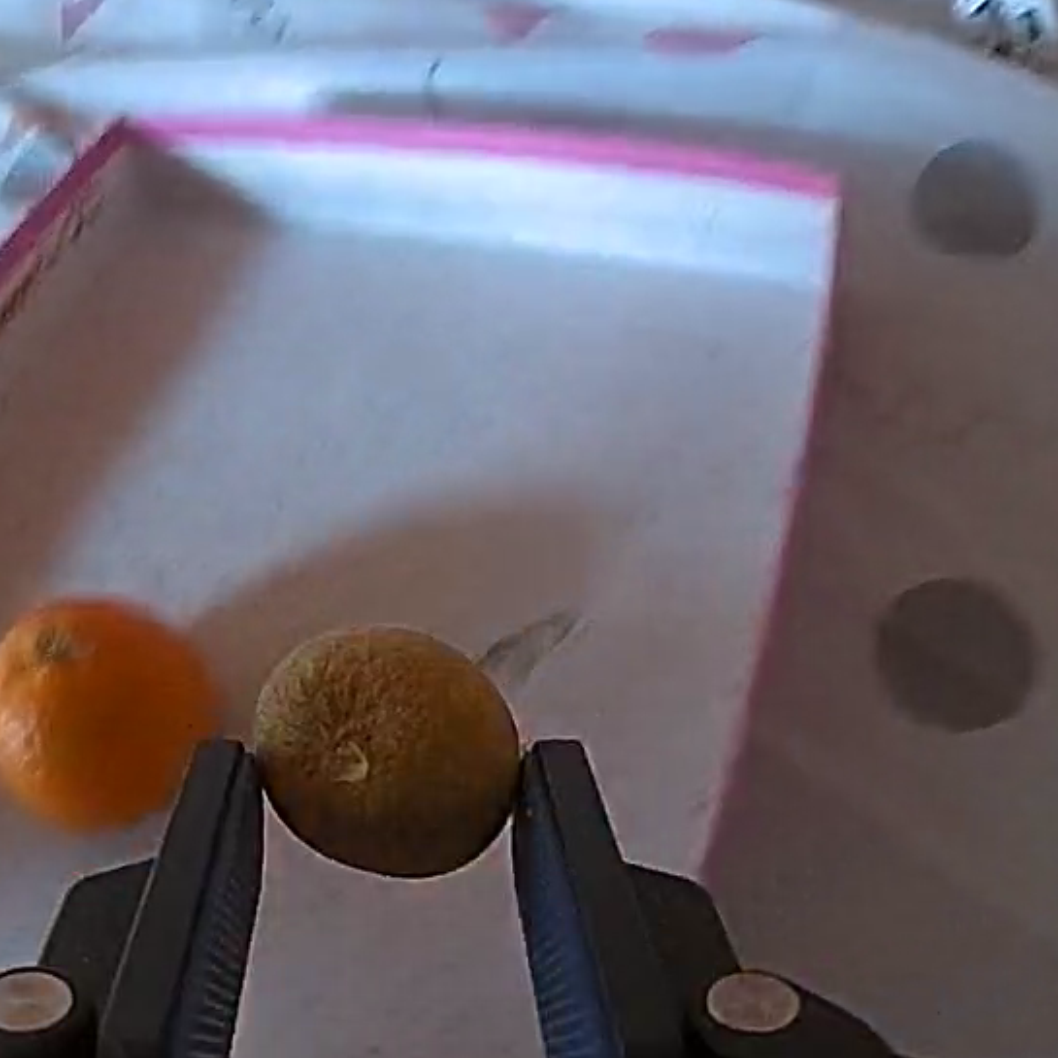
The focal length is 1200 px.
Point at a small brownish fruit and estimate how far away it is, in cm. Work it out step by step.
Location: (383, 734)
Edges: (253, 727), (515, 773)
Size in the image = √((515 − 253)² + (773 − 727)²) = 266 px
True size ≈ 2.5 cm
Distance from the camera = focal length × true size / size in the image = 1200 × 2.5 / 266 = 11.3 cm
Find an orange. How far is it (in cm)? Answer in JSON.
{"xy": [92, 709], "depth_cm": 17.2}
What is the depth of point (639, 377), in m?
0.233
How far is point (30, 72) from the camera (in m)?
0.372
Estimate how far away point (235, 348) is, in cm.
26.1
